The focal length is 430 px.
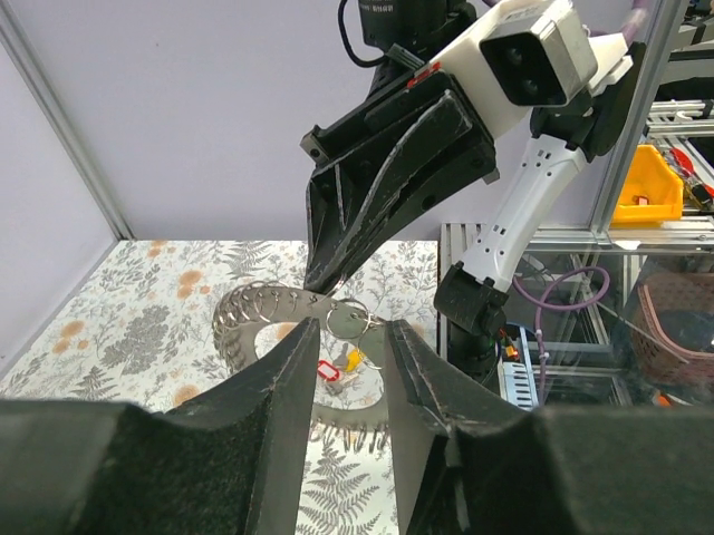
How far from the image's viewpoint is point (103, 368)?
0.700 m

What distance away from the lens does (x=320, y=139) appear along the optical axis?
10.20 inches

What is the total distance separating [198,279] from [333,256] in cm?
68.9

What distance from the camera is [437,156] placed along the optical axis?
9.15 inches

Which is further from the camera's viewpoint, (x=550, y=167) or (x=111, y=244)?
(x=111, y=244)

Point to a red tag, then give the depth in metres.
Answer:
[328,368], 0.652 metres

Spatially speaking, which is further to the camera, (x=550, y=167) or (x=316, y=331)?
(x=550, y=167)

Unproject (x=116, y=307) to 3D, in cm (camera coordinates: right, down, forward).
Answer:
(-45.5, 6.4, 80.7)

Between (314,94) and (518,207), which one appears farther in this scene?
(314,94)

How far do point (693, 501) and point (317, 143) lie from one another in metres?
0.252

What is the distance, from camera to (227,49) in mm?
717

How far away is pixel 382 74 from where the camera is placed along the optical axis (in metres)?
0.292

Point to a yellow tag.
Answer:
[353, 358]

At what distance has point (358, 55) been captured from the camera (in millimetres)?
687

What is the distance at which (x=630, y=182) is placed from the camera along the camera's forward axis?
89.7 cm

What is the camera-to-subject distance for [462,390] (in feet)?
0.276

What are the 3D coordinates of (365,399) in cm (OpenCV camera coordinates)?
(0.8, 17.8, 61.0)

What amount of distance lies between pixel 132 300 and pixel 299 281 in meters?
0.321

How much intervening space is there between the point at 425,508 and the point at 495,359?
0.586 metres
